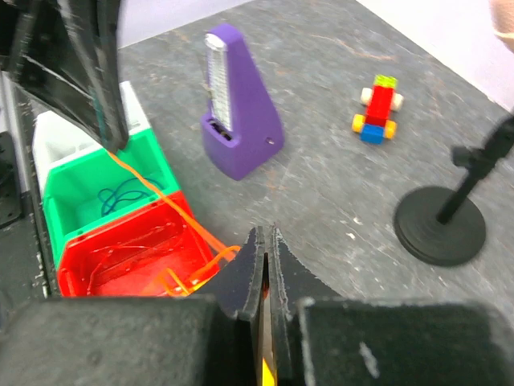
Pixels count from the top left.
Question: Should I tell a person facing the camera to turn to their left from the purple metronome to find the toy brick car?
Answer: yes

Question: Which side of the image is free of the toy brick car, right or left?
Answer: left

